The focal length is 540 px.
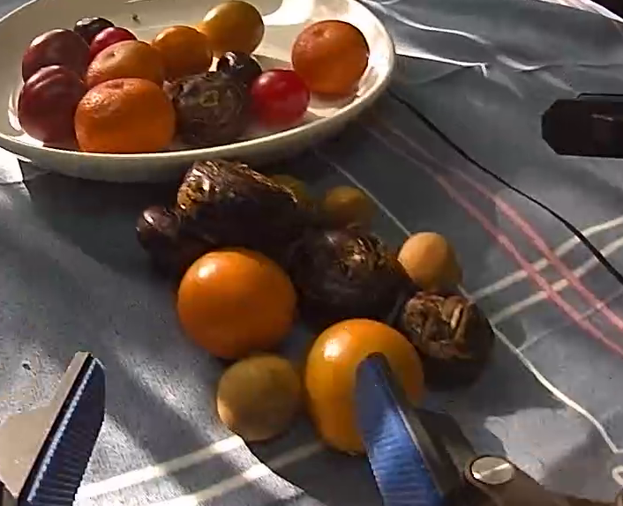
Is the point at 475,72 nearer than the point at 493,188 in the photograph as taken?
No

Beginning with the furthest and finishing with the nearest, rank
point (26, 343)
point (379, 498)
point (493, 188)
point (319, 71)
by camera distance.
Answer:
point (319, 71)
point (493, 188)
point (26, 343)
point (379, 498)

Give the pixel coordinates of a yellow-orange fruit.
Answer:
(347, 366)

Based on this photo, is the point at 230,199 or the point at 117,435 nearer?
the point at 117,435

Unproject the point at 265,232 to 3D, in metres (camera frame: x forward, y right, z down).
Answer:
(0.186, -0.016, -0.007)

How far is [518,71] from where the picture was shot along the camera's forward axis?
36.3 cm

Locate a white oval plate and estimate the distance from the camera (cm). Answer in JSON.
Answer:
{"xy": [358, 107], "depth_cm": 24.5}

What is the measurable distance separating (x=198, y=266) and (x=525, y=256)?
145 millimetres

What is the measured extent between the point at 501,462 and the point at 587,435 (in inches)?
4.27

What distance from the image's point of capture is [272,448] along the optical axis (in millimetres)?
165

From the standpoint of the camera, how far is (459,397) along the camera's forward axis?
0.596 feet

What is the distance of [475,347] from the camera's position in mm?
179

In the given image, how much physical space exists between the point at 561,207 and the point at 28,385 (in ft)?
0.828

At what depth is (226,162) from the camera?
0.194m

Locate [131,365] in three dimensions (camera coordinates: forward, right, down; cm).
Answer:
(17.9, -6.2, 4.0)

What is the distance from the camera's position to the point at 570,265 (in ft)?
0.748

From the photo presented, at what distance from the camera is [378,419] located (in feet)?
0.353

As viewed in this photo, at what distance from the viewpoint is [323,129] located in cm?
23.1

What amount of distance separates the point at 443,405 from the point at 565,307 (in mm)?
75
